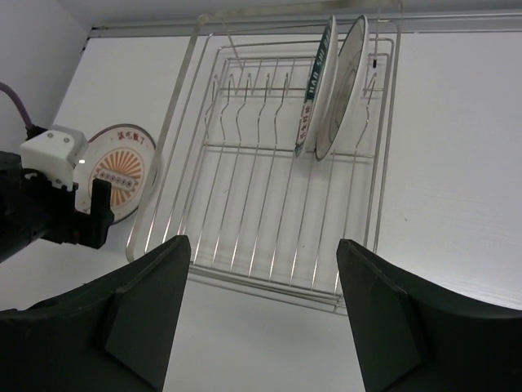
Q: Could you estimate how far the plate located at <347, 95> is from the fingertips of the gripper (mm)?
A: 248 mm away.
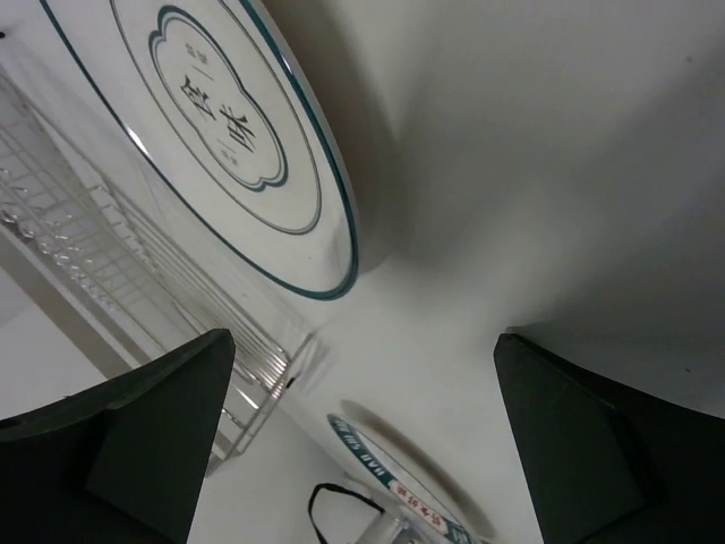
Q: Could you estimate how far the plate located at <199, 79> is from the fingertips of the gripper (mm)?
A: 120 mm away.
